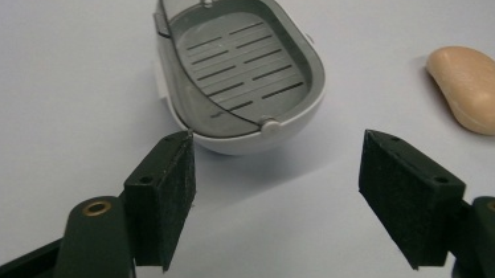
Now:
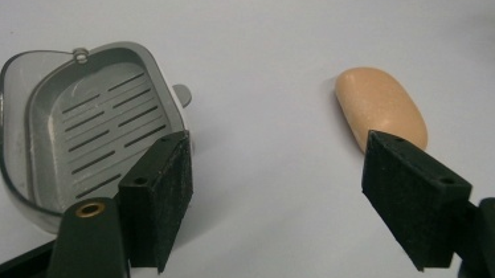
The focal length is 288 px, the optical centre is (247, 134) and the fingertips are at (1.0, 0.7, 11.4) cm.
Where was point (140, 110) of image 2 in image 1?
[265, 51]
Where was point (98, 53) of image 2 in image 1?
[224, 0]
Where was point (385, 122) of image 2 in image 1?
[485, 95]
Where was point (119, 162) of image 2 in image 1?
[249, 91]
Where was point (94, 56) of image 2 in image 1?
[219, 2]
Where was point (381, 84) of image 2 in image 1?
[479, 61]
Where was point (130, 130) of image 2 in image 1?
[256, 67]
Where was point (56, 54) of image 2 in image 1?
out of view
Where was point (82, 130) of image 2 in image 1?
[209, 64]
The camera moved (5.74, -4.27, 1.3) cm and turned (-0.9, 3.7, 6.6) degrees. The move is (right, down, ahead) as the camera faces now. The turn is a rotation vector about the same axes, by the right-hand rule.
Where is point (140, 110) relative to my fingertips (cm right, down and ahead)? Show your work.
In image 1: (265, 51)
Lens distortion: small
Without the rotation = (265, 51) rotated by (0.9, -3.7, -6.6) degrees = (237, 46)
Parallax in x = 237 - 140 = 97 px
Pixels from centre = 237 - 247 = -10 px
Depth = (focal length × move right - pixels from centre × move ahead) / parallax = (288 × 5.74 - (-10) × 1.3) / 97 = (1653.12 - (-13)) / 97 = 1666.12 / 97 = 17.2 cm
Right of the camera = (x - centre x) × depth / focal length = (140 - 247) × 17.2 / 288 = -6.4 cm
Down from the camera = (y - centre y) × depth / focal length = (110 - 134) × 17.2 / 288 = -1.4 cm
Offset = (right, down, depth) - fingertips = (-6.4, -1.4, 17.2) - (1.0, 0.7, 11.4) = (-7.4, -2.1, 5.8) cm
Between the fingers? no
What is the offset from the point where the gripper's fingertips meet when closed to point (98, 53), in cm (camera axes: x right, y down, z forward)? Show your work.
In image 1: (224, 0)
Lens distortion: small
Without the rotation = (224, 0) rotated by (0.9, -3.7, -6.6) degrees = (189, -2)
Parallax in x = 189 - 98 = 91 px
Pixels from centre = 189 - 247 = -58 px
Depth = (focal length × move right - pixels from centre × move ahead) / parallax = (288 × 5.74 - (-58) × 1.3) / 91 = (1653.12 - (-75.4)) / 91 = 1728.52 / 91 = 19.0 cm
Right of the camera = (x - centre x) × depth / focal length = (98 - 247) × 19.0 / 288 = -9.8 cm
Down from the camera = (y - centre y) × depth / focal length = (53 - 134) × 19.0 / 288 = -5.3 cm
Offset = (right, down, depth) - fingertips = (-9.8, -5.3, 19.0) - (1.0, 0.7, 11.4) = (-10.8, -6.0, 7.6) cm
Between the fingers? no
